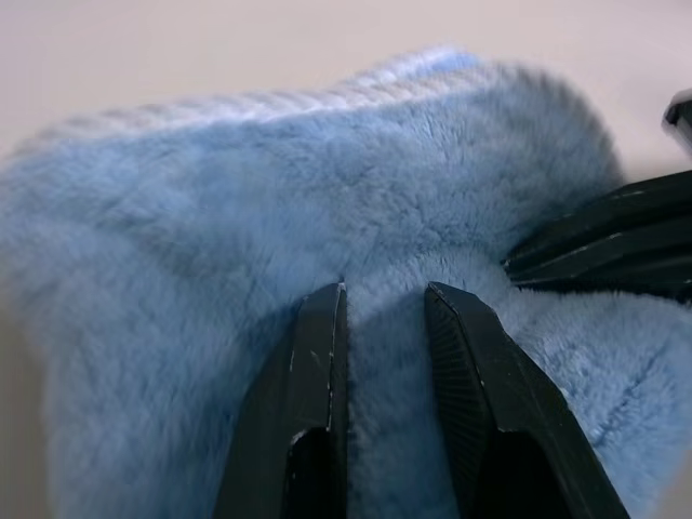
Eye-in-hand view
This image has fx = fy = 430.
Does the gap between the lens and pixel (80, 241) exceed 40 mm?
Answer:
yes
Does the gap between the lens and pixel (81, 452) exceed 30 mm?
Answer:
yes
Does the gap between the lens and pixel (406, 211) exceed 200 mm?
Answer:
no
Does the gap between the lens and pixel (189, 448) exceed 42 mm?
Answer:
yes
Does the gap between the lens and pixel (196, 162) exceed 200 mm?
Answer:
no
